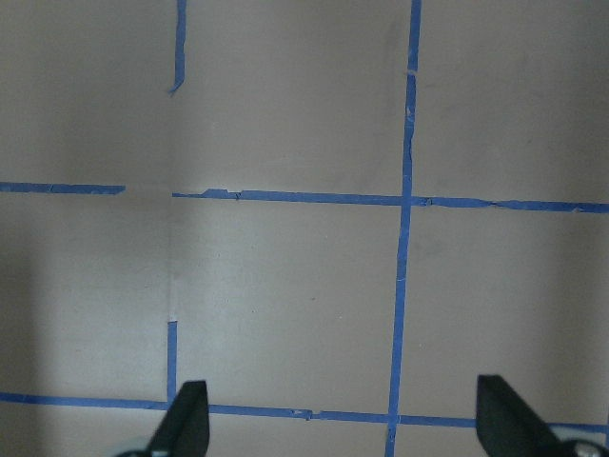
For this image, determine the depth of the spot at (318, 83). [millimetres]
In camera coordinates, the spot at (318, 83) has a depth of 461 millimetres.
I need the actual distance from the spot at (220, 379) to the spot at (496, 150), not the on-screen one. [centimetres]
The spot at (220, 379) and the spot at (496, 150) sit about 38.6 centimetres from each other.
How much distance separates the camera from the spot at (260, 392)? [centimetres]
The spot at (260, 392) appears at a camera distance of 48.7 centimetres.
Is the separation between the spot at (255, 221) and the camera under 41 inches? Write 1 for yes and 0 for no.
1
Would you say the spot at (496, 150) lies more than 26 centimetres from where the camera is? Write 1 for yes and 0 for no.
1
